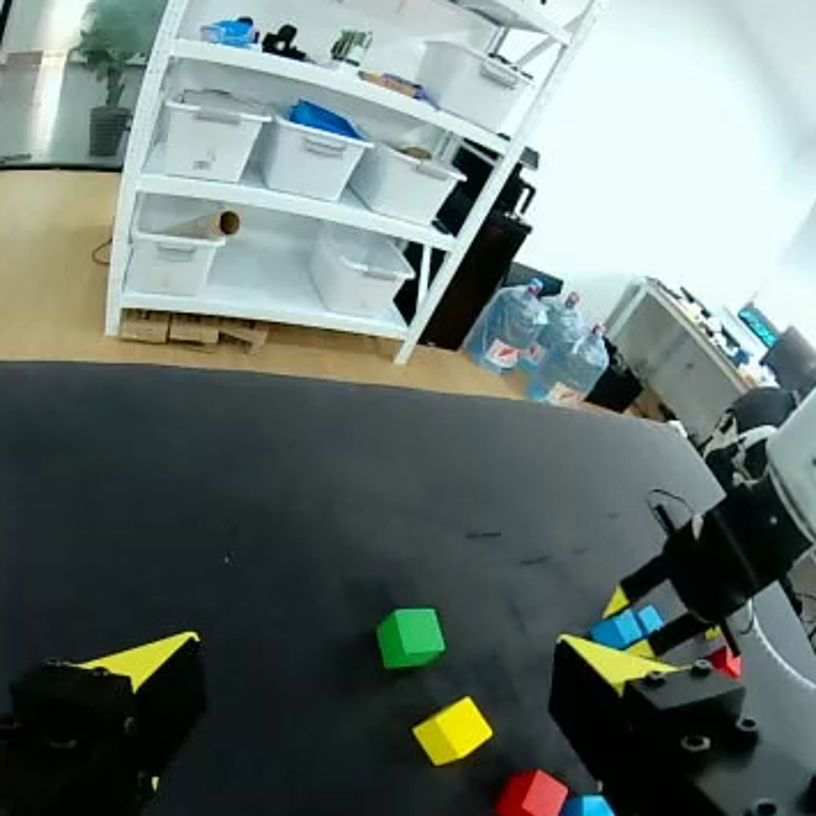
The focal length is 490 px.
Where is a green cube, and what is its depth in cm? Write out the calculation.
Pixel: (412, 640)
Edges: (381, 644), (441, 629)
Apparent size = √((441 - 381)² + (644 - 629)²) = 62 px
True size ≈ 3.9 cm
Distance = focal length × true size / apparent size = 490 × 3.9 / 62 = 30.8 cm
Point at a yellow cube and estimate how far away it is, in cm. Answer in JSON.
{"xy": [453, 732], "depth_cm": 24.9}
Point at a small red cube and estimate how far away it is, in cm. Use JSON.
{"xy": [529, 805], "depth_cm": 22.9}
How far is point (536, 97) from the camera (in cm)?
112.3
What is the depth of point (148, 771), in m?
0.07
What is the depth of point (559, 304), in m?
2.07
